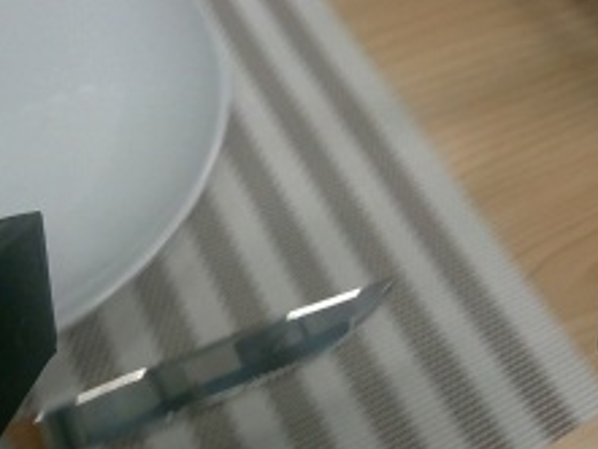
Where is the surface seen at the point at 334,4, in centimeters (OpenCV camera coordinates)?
(1.5, -9.4, 24.9)

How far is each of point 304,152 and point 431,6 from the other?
10.2 centimetres

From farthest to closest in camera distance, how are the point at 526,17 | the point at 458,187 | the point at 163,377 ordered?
1. the point at 526,17
2. the point at 458,187
3. the point at 163,377

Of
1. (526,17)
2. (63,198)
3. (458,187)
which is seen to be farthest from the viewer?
(526,17)

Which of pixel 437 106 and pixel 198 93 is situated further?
pixel 437 106

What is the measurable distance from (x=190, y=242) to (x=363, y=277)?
5.6cm

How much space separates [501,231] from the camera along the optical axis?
8.04 inches

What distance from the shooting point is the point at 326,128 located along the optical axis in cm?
21.5

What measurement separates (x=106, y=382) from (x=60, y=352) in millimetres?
16

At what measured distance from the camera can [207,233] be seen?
0.19 metres

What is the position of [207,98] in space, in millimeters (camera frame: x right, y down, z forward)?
(-31, -42, 192)

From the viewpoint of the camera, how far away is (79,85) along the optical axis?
0.20 metres

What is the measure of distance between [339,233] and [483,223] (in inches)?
2.01

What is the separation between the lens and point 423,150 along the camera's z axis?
8.53 inches

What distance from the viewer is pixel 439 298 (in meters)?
0.19

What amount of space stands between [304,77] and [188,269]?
0.301ft

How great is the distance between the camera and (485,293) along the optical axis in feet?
0.63

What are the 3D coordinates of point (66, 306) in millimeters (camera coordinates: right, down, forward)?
(-62, 22, 153)

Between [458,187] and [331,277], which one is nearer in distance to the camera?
[331,277]

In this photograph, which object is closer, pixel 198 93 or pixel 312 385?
pixel 312 385

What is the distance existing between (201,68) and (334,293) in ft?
0.29

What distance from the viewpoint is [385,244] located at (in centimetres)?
19.5

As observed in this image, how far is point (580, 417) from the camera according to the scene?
0.18 metres
